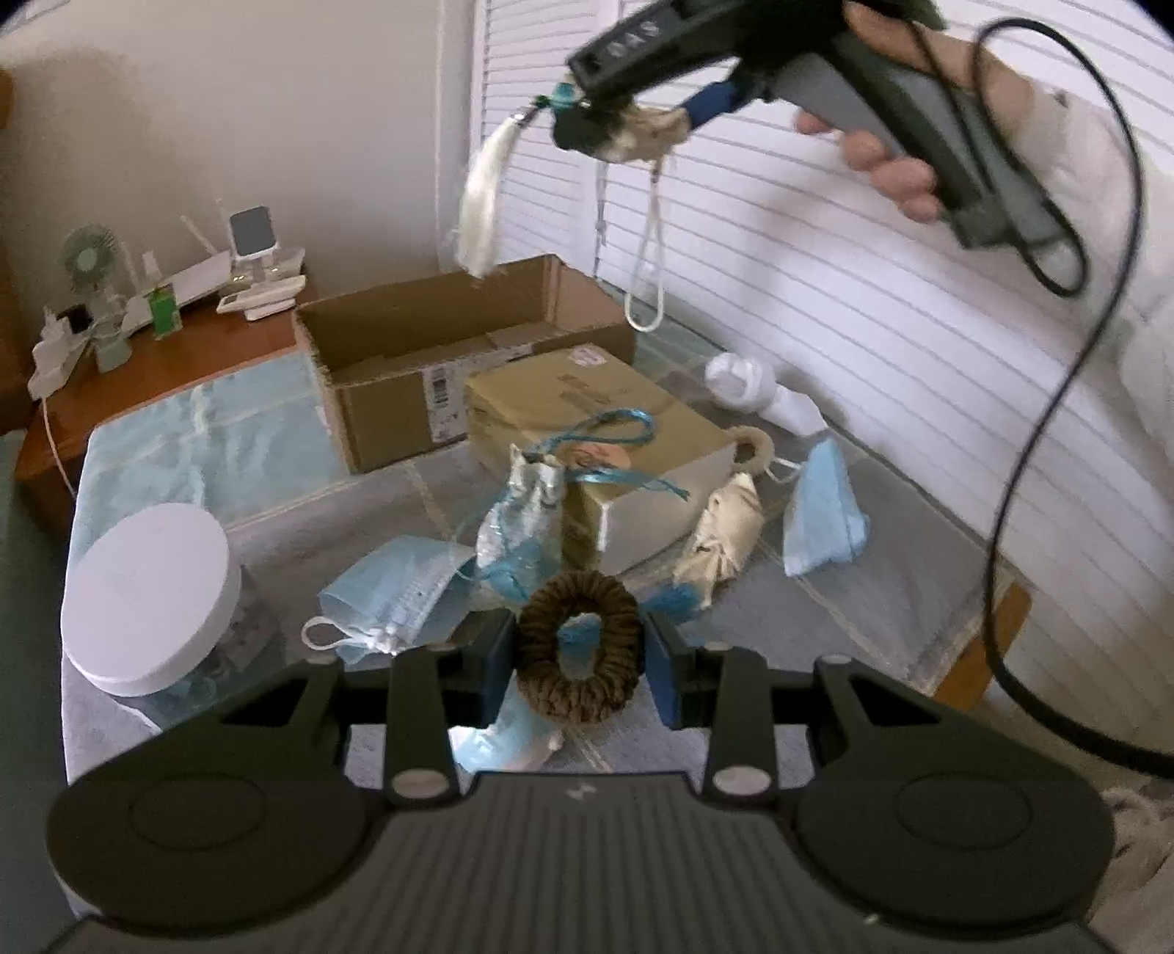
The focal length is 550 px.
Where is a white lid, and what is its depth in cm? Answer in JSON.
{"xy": [147, 579], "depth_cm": 17.7}
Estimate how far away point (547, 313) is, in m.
0.480
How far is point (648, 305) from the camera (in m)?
0.585
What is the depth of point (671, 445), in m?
0.278
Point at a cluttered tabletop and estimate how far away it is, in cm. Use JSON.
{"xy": [866, 587], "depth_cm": 28.9}
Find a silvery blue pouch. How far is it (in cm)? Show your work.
Location: (525, 529)
Edges: (479, 528), (561, 532)
Size in the image = sqrt((561 - 479)^2 + (532 - 528)^2) = 82 px
Real size: about 3.7 cm
Depth = focal length * real size / size in the image = 550 * 3.7 / 82 = 24.8 cm
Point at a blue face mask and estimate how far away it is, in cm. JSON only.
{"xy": [821, 514], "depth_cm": 28.7}
